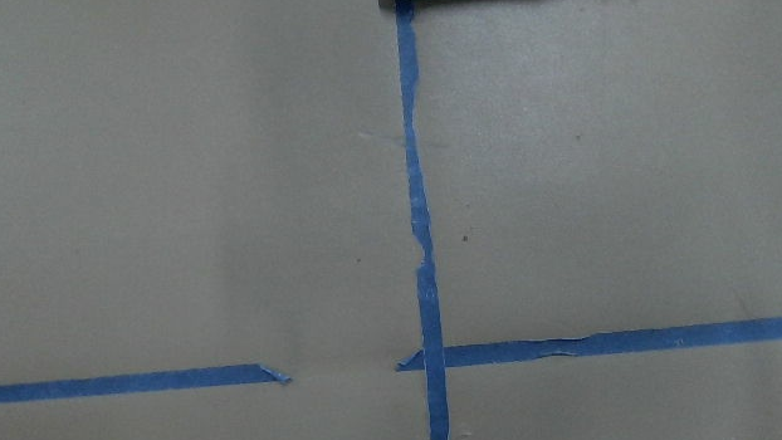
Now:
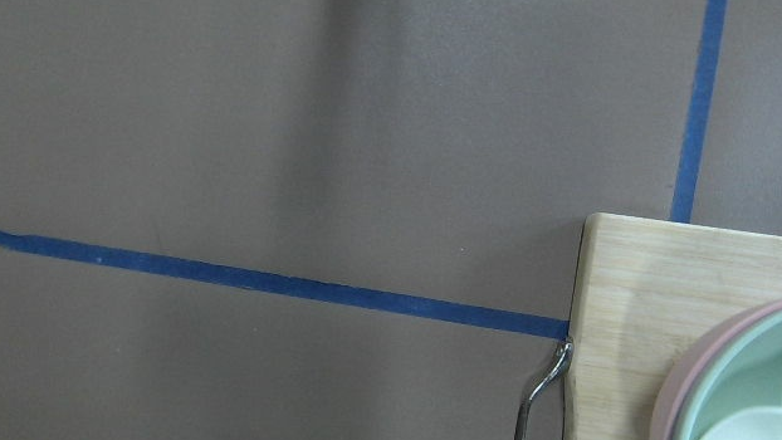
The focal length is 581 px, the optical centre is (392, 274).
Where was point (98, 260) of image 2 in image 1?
[677, 343]
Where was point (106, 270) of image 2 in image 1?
[690, 352]
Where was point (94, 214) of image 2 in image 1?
[658, 294]
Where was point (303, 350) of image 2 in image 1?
out of view
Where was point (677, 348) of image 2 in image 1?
out of view
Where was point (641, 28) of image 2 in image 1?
out of view
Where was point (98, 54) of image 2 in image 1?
[613, 132]
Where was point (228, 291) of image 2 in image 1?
out of view
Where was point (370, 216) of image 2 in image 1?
out of view
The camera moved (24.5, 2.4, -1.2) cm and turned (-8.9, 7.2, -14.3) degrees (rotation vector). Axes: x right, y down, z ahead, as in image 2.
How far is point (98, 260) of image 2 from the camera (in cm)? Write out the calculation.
Same point in image 1: (677, 343)
Lens distortion: small
With the camera's turn undone = (677, 343) rotated by (8.9, -7.2, 14.3) degrees = (576, 307)
Disparity in x = 576 - 98 = 478 px
Pixels from centre = 576 - 392 = 184 px
Depth = (focal length * move right - pixels from centre * move ahead) / disparity = (581 * 24.5 - 184 * (-1.2)) / 478 = (14234.5 - (-220.8)) / 478 = 14455.3 / 478 = 30.2 cm
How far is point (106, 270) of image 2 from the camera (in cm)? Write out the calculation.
Same point in image 1: (690, 352)
Lens distortion: small
With the camera's turn undone = (690, 352) rotated by (8.9, -7.2, 14.3) degrees = (584, 318)
Disparity in x = 584 - 106 = 478 px
Pixels from centre = 584 - 392 = 192 px
Depth = (focal length * move right - pixels from centre * move ahead) / disparity = (581 * 24.5 - 192 * (-1.2)) / 478 = (14234.5 - (-230.4)) / 478 = 14464.9 / 478 = 30.3 cm
